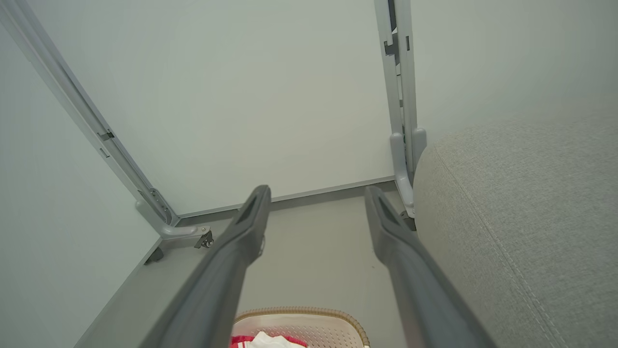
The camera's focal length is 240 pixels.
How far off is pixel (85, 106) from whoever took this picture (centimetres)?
Approximately 77.0 cm.
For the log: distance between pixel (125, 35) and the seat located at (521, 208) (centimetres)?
Approximately 97.4 cm.
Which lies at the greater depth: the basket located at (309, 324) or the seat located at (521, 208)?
The basket.
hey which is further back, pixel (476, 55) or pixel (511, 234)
Pixel (476, 55).
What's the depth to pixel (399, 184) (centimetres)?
Approximately 76.9 cm.
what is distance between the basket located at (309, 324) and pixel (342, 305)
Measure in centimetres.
Approximately 15.4 cm.
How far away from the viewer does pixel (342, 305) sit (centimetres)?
Approximately 57.7 cm.
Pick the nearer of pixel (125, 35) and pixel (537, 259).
Pixel (537, 259).
